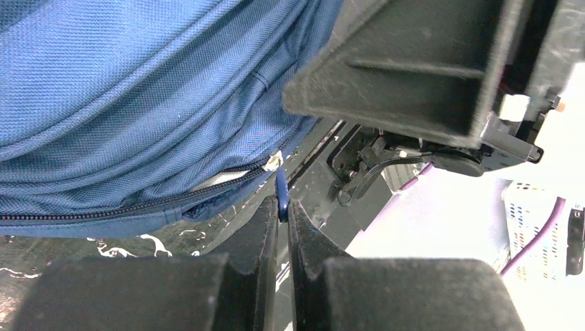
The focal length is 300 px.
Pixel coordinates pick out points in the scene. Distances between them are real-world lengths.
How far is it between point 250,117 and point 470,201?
1.619 ft

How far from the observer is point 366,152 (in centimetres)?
34.2

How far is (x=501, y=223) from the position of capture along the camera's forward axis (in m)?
0.599

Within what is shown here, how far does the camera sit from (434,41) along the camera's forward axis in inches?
4.09

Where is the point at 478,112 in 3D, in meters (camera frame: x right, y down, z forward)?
(0.063, -0.019, 0.097)

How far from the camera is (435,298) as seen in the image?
0.102 ft

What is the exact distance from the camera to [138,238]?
23.6 centimetres

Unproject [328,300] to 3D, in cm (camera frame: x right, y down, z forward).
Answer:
(0.4, 1.4, 3.2)

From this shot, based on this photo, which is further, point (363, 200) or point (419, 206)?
point (419, 206)

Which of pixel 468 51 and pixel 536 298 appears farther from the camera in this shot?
pixel 536 298

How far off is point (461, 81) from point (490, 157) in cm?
16.6

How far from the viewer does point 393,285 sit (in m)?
0.032

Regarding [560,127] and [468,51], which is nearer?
[468,51]

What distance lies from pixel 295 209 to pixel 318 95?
5.0cm

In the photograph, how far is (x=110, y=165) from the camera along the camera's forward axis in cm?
12.6

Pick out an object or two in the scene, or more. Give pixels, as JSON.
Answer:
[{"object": "zip", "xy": [104, 215]}]

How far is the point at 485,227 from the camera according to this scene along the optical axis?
0.564 metres
